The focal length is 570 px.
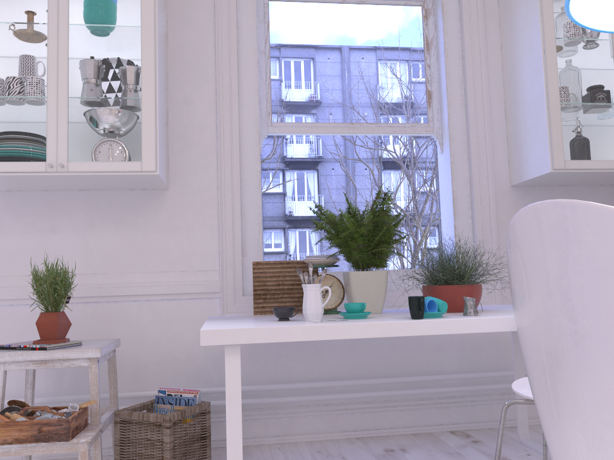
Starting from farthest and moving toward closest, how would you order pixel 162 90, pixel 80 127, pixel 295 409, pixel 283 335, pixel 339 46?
pixel 339 46
pixel 295 409
pixel 162 90
pixel 80 127
pixel 283 335

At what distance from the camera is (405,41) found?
10.5ft

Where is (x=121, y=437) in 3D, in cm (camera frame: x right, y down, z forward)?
(-74, 83, 227)

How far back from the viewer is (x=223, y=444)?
2661 mm

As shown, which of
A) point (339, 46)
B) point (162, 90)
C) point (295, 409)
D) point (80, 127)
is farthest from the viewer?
point (339, 46)

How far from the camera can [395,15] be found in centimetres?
322

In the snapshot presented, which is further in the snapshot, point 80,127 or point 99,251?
point 99,251

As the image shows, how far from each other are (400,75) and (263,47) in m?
0.77

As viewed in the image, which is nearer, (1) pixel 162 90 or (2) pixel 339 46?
(1) pixel 162 90

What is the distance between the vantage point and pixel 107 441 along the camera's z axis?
8.66 ft

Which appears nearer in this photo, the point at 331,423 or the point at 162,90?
the point at 162,90

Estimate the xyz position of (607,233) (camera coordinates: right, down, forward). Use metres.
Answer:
(0.30, 0.00, 0.57)

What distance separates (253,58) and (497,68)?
133 cm

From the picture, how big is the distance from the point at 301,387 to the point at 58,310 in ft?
3.83

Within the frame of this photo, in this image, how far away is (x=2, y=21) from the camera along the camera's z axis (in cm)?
239

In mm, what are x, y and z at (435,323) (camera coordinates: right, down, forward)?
(425, 310, 1885)

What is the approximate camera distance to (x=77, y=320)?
2693mm

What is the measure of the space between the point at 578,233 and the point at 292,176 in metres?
5.75

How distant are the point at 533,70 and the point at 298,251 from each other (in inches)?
149

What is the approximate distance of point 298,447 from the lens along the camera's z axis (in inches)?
103

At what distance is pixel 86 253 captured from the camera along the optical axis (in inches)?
107

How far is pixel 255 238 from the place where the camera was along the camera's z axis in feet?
9.45

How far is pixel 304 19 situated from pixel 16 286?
2.02 metres
